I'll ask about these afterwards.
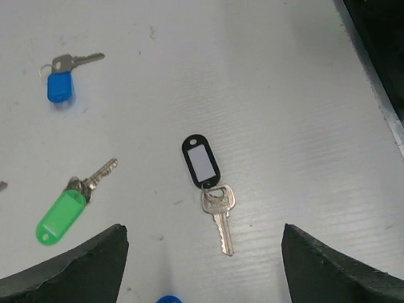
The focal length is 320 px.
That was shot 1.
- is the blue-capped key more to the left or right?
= left
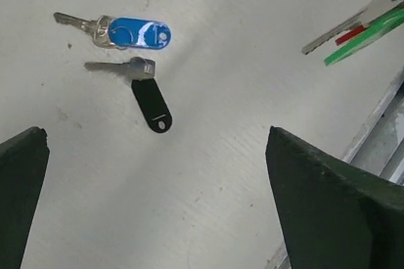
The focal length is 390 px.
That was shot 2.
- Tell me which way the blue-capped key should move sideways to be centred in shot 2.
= right
